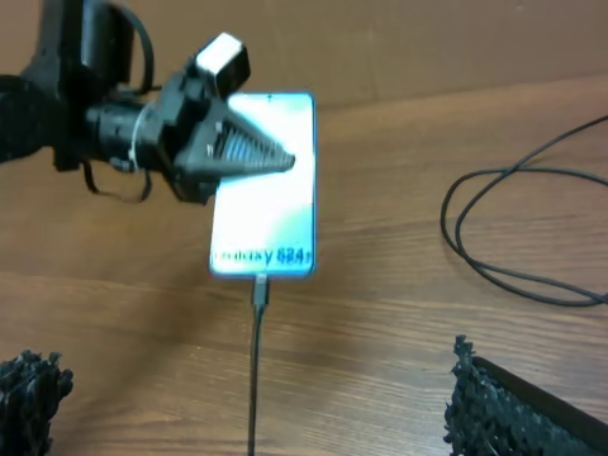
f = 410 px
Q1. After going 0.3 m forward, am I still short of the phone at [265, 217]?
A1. No.

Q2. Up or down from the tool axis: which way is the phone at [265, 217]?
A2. Down.

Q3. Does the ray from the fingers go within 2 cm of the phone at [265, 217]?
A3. No.

